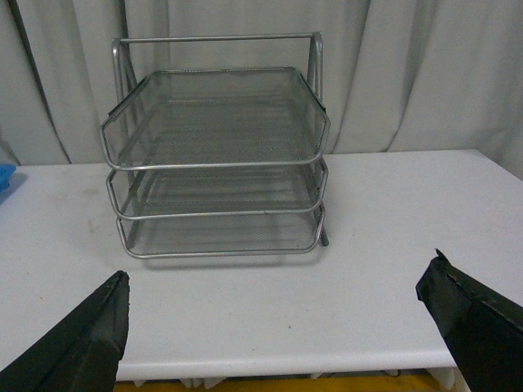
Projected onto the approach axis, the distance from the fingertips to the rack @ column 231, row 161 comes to 26 cm.
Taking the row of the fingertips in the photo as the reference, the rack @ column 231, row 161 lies above it.
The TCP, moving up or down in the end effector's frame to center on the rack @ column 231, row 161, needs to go 9 cm down.
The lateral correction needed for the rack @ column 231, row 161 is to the left.
